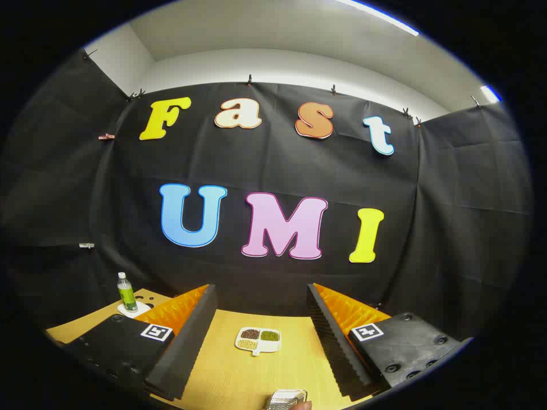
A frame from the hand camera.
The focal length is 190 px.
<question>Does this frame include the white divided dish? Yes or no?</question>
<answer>yes</answer>
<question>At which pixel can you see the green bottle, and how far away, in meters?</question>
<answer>(127, 291), 0.490 m</answer>
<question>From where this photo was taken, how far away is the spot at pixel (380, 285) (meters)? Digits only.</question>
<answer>0.778</answer>
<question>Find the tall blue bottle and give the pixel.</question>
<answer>no tall blue bottle in view</answer>
